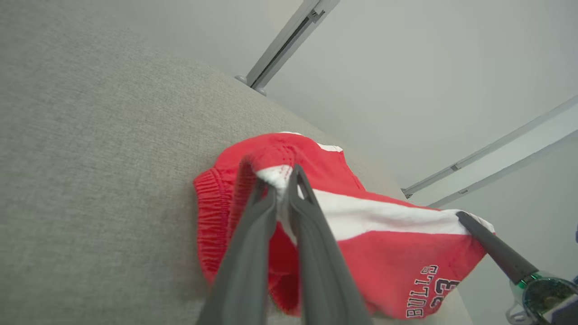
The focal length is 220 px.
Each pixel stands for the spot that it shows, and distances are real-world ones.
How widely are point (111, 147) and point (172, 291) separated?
9.7cm

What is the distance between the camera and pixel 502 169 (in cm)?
103.7

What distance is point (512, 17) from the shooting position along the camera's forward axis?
1.932 ft

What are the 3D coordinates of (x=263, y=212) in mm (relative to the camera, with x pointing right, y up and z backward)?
(-8, -19, -74)

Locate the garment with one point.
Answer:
[384,243]

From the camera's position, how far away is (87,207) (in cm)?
11.4

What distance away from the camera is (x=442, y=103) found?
81.4 centimetres

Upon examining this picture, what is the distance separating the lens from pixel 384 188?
19.32 inches

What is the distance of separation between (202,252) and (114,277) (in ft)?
0.148

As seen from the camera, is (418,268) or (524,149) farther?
(524,149)

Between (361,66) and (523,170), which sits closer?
(361,66)

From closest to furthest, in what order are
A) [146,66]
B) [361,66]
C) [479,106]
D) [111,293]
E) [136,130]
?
[111,293], [136,130], [146,66], [361,66], [479,106]

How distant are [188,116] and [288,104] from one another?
21.49 inches

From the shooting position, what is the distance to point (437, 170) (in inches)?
46.90

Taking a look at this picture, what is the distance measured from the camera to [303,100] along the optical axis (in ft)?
2.360

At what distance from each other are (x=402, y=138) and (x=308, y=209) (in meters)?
0.991

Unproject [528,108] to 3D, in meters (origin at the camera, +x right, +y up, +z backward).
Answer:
(1.029, 0.207, -0.895)

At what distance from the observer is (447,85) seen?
0.755m
